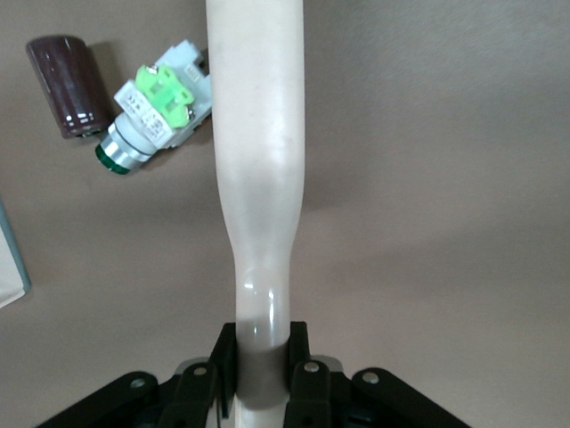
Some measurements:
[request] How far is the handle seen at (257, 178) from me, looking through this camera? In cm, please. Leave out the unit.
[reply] 14.6
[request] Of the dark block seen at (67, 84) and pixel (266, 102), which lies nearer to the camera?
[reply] pixel (266, 102)
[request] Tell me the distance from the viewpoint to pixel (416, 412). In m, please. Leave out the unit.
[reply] 0.092
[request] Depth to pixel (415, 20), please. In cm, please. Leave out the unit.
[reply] 17.9
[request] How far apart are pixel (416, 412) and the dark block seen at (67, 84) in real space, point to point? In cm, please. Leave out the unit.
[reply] 22.4
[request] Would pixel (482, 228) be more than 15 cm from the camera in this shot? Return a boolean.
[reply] True
